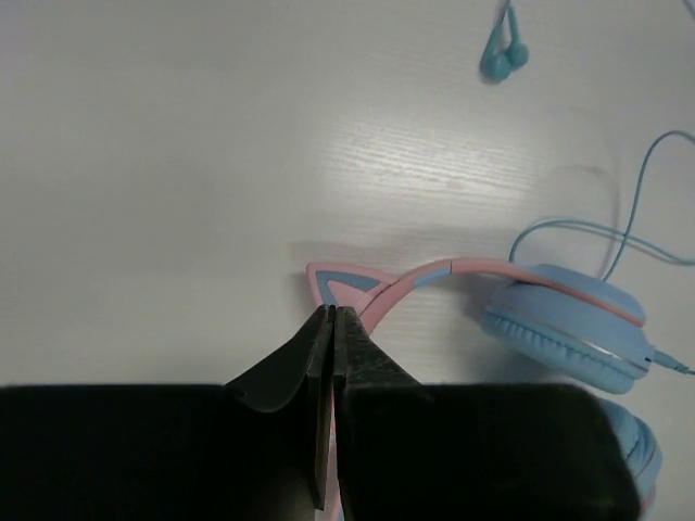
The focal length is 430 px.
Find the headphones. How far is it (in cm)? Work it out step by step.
Location: (497, 64)
Endpoints: (489, 36), (528, 51)
Size in the image = sqrt((528 - 489)**2 + (51 - 36)**2) = 42 px
Real size ~ 2.7 cm
Distance from the camera = focal length * real size / size in the image = 430 * 2.7 / 42 = 27.6 cm
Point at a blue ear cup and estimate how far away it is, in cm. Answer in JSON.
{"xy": [576, 337], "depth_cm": 21.1}
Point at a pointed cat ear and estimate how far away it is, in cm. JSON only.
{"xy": [339, 284], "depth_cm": 23.4}
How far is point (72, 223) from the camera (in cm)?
24.0
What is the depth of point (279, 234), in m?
0.26
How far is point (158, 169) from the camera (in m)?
0.25
